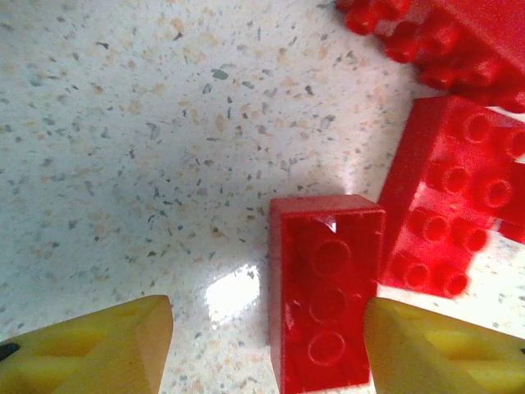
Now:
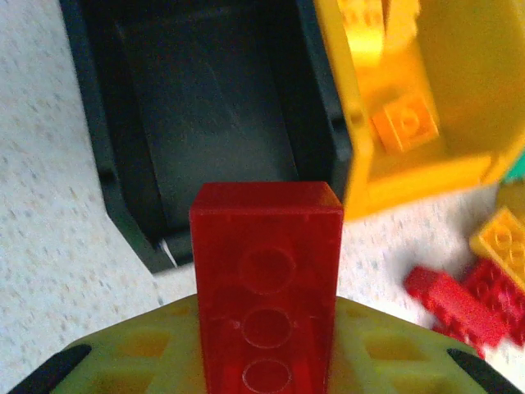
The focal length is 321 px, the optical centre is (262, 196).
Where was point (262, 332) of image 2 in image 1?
moved
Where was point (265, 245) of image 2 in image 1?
moved
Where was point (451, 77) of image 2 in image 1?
out of view
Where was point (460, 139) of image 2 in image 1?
out of view
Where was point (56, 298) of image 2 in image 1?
out of view
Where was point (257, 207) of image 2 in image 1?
moved
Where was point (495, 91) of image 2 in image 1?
out of view
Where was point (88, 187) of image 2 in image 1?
out of view
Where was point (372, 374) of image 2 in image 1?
on the gripper
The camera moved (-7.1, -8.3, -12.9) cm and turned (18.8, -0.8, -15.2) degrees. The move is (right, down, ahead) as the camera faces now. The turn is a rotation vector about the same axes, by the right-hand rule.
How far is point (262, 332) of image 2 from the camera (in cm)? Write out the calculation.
In image 1: it moved, so can't triangulate
Depth by eye ≈ 7.2 cm
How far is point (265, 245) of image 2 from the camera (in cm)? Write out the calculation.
In image 1: it moved, so can't triangulate
Depth by eye ≈ 6.6 cm
